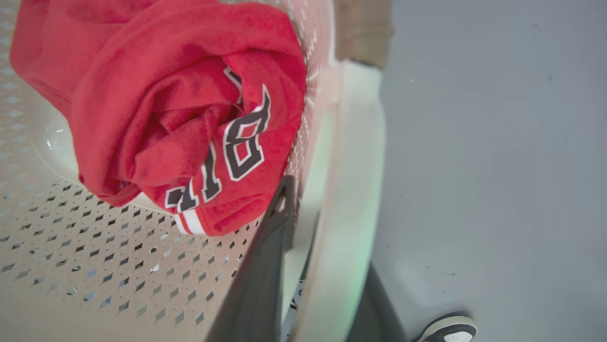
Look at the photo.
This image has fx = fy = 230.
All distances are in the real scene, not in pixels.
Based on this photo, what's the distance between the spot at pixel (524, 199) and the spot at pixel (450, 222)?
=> 10.1 cm
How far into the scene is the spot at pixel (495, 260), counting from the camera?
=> 33.7 cm
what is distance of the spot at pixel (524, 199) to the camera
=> 30.5 cm
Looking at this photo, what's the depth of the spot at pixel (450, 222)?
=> 32.0 cm
